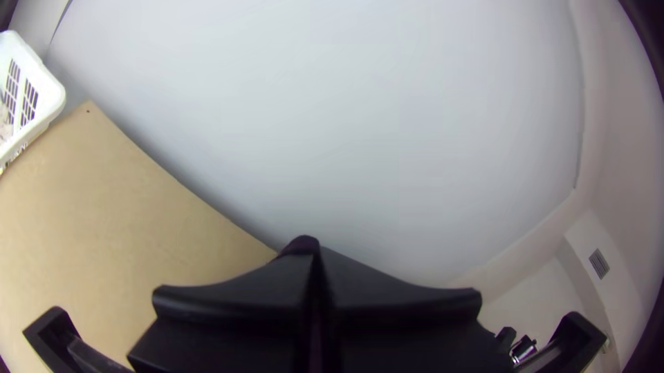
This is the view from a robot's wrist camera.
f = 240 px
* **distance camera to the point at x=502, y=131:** 504 mm
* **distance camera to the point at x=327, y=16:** 357 mm
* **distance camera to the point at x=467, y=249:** 838 mm
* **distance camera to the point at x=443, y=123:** 493 mm
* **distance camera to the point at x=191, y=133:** 470 mm
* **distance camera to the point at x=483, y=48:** 371 mm
